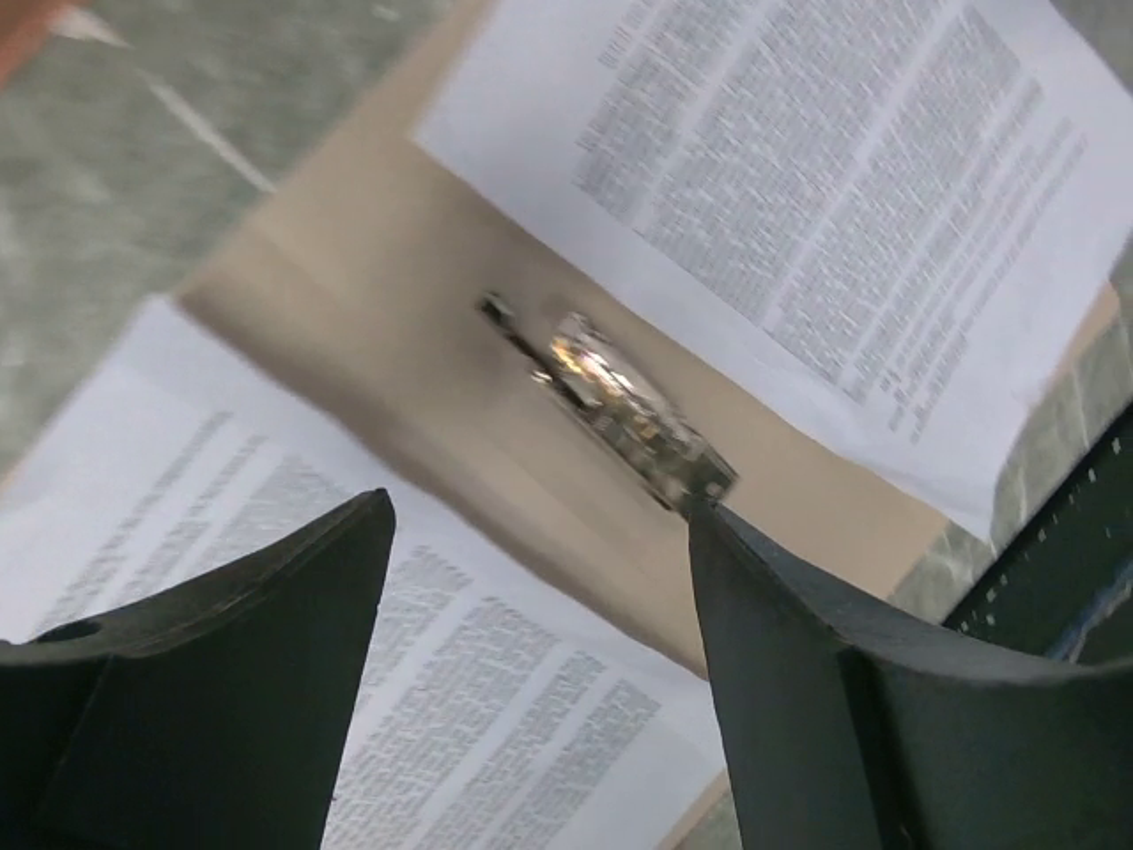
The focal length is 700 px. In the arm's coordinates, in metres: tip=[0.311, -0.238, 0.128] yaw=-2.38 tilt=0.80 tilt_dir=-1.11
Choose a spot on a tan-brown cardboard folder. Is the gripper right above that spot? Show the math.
Tan-brown cardboard folder: pixel (347, 284)
Where the gripper would land: (461, 438)
Error right in the image ≈ -0.039 m
Error up in the image ≈ 0.055 m
Image right, in the arm's axes = (cos(yaw), sin(yaw)) = (cos(-2.38), sin(-2.38)) = (-0.724, -0.690)
Image up, in the arm's axes = (-sin(yaw), cos(yaw)) = (0.690, -0.724)
Move = error right × image right + error up × image up = -0.039 × (-0.724, -0.690) + 0.055 × (0.690, -0.724) = (0.066, -0.013) m
Target = tip + move = (0.311, -0.238) + (0.066, -0.013) = (0.377, -0.251) m
Length of the move = √(0.066² + (-0.013)²) = 0.067 m
Lined up (within 0.02 m)? 0.067 ≥ 0.02, so no
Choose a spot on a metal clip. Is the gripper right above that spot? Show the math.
Metal clip: pixel (604, 390)
Where the gripper would land: (461, 438)
Error right in the image ≈ 0.055 m
Error up in the image ≈ 0.018 m
Image right, in the arm's axes = (cos(yaw), sin(yaw)) = (cos(-2.38), sin(-2.38)) = (-0.724, -0.690)
Image up, in the arm's axes = (-sin(yaw), cos(yaw)) = (0.690, -0.724)
Move = error right × image right + error up × image up = 0.055 × (-0.724, -0.690) + 0.018 × (0.690, -0.724) = (-0.027, -0.051) m
Target = tip + move = (0.311, -0.238) + (-0.027, -0.051) = (0.284, -0.289) m
Length of the move = √((-0.027)² + (-0.051)²) = 0.058 m
Lined up (within 0.02 m)? 0.058 ≥ 0.02, so no
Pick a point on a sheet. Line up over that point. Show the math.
Sheet: pixel (863, 202)
Where the gripper would land: (461, 438)
Error right in the image ≈ 0.168 m
Error up in the image ≈ 0.095 m
Image right, in the arm's axes = (cos(yaw), sin(yaw)) = (cos(-2.38), sin(-2.38)) = (-0.724, -0.690)
Image up, in the arm's axes = (-sin(yaw), cos(yaw)) = (0.690, -0.724)
Move = error right × image right + error up × image up = 0.168 × (-0.724, -0.690) + 0.095 × (0.690, -0.724) = (-0.056, -0.185) m
Target = tip + move = (0.311, -0.238) + (-0.056, -0.185) = (0.255, -0.423) m
Length of the move = √((-0.056)² + (-0.185)²) = 0.193 m
Lined up already (within 0.02 m)? 0.193 ≥ 0.02, so no
